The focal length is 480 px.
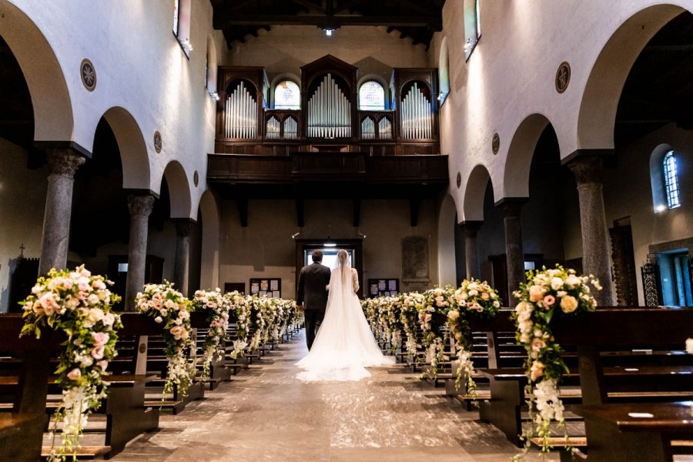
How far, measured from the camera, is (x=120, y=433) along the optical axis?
3598mm

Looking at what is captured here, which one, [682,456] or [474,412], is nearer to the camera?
[682,456]

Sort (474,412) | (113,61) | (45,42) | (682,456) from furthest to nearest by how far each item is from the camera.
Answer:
1. (113,61)
2. (45,42)
3. (474,412)
4. (682,456)

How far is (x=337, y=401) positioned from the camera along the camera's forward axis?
5.18 m

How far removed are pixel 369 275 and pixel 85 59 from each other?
13229 millimetres

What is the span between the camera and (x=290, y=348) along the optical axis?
11695mm

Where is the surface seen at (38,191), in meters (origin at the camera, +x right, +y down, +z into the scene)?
(-9.70, -1.25, 15.15)

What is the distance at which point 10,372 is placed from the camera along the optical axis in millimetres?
4441

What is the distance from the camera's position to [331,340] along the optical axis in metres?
8.14

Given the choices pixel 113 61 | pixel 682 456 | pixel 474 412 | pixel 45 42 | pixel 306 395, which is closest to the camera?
pixel 682 456

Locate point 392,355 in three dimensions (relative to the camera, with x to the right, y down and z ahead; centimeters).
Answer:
(92, 249, 962)

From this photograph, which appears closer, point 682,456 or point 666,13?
point 682,456

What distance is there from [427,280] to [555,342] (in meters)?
16.6

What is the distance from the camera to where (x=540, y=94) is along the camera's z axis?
372 inches

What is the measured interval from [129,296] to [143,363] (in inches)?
288

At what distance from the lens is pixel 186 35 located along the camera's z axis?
14047 millimetres

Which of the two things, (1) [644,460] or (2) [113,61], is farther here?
(2) [113,61]

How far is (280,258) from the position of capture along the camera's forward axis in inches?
766

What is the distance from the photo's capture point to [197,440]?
383 cm

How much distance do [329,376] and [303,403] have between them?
1.91m

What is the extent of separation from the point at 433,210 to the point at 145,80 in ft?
40.6

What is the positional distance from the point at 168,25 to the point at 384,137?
27.4ft

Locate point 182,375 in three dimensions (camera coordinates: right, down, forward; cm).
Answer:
(-164, 144, 480)
